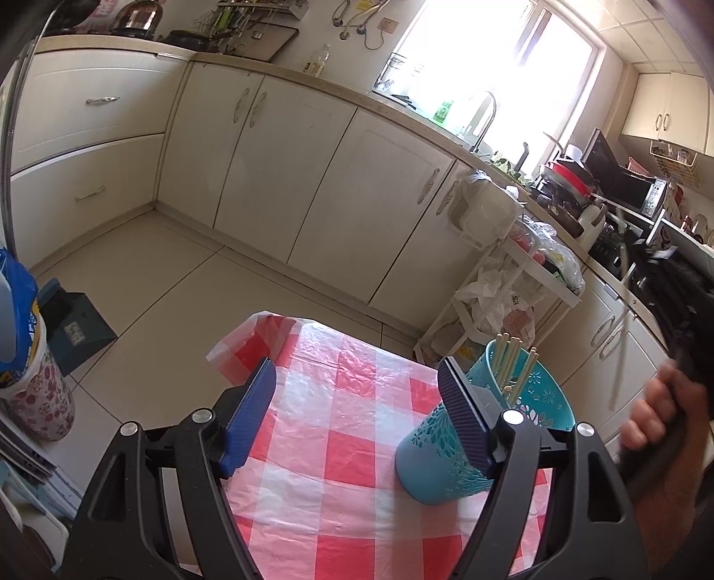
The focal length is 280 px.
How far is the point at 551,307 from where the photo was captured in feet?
2.983

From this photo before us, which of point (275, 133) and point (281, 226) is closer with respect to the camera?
point (275, 133)

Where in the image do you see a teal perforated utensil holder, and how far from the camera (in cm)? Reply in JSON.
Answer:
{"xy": [442, 449], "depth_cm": 20.0}

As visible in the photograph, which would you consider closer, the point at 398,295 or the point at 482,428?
the point at 482,428

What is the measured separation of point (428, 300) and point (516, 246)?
450mm

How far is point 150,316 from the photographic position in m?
0.685

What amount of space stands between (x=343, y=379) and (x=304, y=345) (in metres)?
0.065

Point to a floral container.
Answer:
(36, 392)

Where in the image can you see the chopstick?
(623, 351)

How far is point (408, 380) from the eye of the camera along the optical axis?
0.372 metres

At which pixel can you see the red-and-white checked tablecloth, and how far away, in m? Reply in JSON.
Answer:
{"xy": [330, 428], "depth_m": 0.259}

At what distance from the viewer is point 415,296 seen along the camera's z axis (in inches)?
43.13

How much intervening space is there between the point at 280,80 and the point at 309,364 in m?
0.947

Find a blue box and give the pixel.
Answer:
(75,326)

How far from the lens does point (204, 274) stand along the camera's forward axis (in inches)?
37.03

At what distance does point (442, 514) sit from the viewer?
0.217m

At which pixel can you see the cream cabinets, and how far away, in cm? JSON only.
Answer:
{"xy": [338, 178], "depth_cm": 90.7}

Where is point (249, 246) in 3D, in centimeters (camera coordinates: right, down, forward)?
(-44.9, -18.5, 109.3)

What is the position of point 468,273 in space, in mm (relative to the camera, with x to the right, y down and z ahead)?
(437, -62, 1002)

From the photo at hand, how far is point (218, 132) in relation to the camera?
848 millimetres

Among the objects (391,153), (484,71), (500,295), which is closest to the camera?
(500,295)

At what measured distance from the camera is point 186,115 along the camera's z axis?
809mm

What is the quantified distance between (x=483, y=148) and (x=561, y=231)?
2.114 feet
